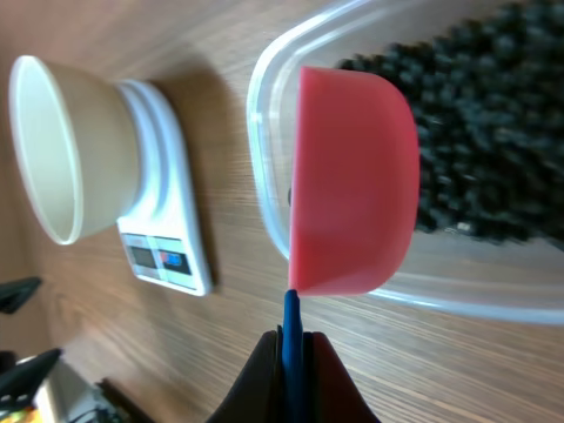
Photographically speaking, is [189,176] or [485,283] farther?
[189,176]

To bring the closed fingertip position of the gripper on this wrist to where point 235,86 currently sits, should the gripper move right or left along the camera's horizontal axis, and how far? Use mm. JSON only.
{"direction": "left", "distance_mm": 40}

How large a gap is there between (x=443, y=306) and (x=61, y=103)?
294 mm

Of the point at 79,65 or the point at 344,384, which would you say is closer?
the point at 344,384

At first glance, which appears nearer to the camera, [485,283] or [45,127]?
[485,283]

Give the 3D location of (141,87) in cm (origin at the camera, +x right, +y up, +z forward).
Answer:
(-13.1, 11.6, 36.1)

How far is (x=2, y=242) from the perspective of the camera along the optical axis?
3.171 ft

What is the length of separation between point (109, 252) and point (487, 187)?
552mm

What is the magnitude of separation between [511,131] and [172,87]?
313mm

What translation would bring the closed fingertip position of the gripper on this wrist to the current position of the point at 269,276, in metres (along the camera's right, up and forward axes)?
(-0.014, -0.020, 0.227)

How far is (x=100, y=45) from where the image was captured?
0.460 m

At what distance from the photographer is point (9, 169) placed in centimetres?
94.4

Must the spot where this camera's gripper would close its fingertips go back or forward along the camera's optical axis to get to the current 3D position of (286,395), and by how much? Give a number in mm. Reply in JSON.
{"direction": "back", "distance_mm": 24}

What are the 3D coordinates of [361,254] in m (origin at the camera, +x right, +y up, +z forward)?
(0.023, -0.012, 0.107)

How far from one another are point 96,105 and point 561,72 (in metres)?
0.313

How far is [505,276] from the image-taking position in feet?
0.617

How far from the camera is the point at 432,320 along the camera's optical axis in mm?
222

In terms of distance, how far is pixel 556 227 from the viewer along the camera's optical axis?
0.431 feet

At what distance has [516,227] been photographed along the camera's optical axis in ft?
0.476

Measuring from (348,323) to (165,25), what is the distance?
1.014 feet

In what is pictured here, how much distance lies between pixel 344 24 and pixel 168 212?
0.270 m

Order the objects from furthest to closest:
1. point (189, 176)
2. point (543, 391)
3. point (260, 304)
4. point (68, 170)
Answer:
point (68, 170) → point (189, 176) → point (260, 304) → point (543, 391)

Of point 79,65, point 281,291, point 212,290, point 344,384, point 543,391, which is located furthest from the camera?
point 79,65

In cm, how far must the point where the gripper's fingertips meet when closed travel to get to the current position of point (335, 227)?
3.4

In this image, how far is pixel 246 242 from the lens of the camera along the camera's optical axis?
1.104 feet

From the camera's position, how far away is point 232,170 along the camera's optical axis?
0.329m

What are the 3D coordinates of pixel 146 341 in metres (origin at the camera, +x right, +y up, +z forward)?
(-0.193, -0.186, 0.551)
